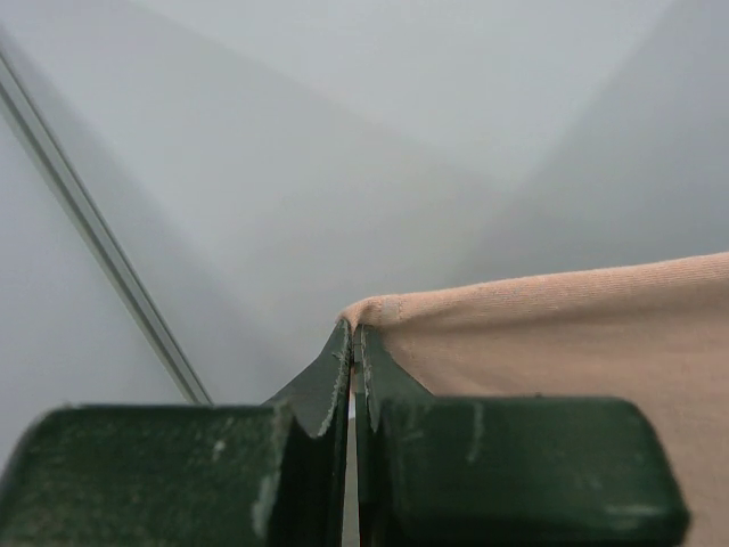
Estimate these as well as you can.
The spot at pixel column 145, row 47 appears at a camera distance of 22.1 inches.
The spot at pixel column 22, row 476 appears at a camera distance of 1.2 inches.
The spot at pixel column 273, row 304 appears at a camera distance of 30.2 inches.
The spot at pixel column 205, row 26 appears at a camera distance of 22.1 inches.
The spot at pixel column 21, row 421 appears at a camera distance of 16.5 inches.
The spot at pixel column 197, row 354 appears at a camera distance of 31.2 inches.
